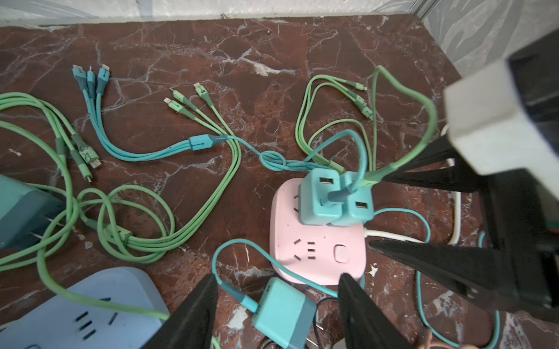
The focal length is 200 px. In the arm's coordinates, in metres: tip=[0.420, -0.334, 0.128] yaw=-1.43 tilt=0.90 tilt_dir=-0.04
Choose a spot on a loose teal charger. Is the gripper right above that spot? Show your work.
Loose teal charger: at (284, 311)
Going straight down, the gripper lands at: (249, 276)
Gap right in the image: about 0.029 m
Gap up in the image: about -0.025 m
Image right, in the arm's axes = (cos(yaw), sin(yaw)) = (cos(-1.43), sin(-1.43)) = (0.140, -0.990)
Image up, in the arm's axes = (-sin(yaw), cos(yaw)) = (0.990, 0.140)
Move = gap right * image right + gap up * image up = 0.029 * (0.140, -0.990) + (-0.025) * (0.990, 0.140) = (-0.021, -0.032) m
Goal = tip + move = (0.420, -0.334) + (-0.021, -0.032) = (0.399, -0.366) m
Distance to move = sqrt((-0.021)^2 + (-0.032)^2) = 0.038 m
Lined up (within 0.02 m)? 0.038 >= 0.02, so no
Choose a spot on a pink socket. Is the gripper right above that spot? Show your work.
Pink socket: at (318, 250)
Going straight down, the gripper lands at: (249, 276)
Gap right in the image: about 0.062 m
Gap up in the image: about 0.022 m
Image right, in the arm's axes = (cos(yaw), sin(yaw)) = (cos(-1.43), sin(-1.43)) = (0.140, -0.990)
Image up, in the arm's axes = (-sin(yaw), cos(yaw)) = (0.990, 0.140)
Move = gap right * image right + gap up * image up = 0.062 * (0.140, -0.990) + 0.022 * (0.990, 0.140) = (0.030, -0.058) m
Goal = tip + move = (0.420, -0.334) + (0.030, -0.058) = (0.450, -0.392) m
Distance to move = sqrt(0.030^2 + (-0.058)^2) = 0.065 m
Lined up (within 0.02 m)? 0.065 >= 0.02, so no
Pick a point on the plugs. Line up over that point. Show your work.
Plugs: at (318, 199)
Going straight down, the gripper lands at: (249, 276)
Gap right in the image: about 0.044 m
Gap up in the image: about 0.054 m
Image right, in the arm's axes = (cos(yaw), sin(yaw)) = (cos(-1.43), sin(-1.43)) = (0.140, -0.990)
Image up, in the arm's axes = (-sin(yaw), cos(yaw)) = (0.990, 0.140)
Move = gap right * image right + gap up * image up = 0.044 * (0.140, -0.990) + 0.054 * (0.990, 0.140) = (0.060, -0.036) m
Goal = tip + move = (0.420, -0.334) + (0.060, -0.036) = (0.480, -0.370) m
Distance to move = sqrt(0.060^2 + (-0.036)^2) = 0.070 m
Already lined up (within 0.02 m)? 0.070 >= 0.02, so no
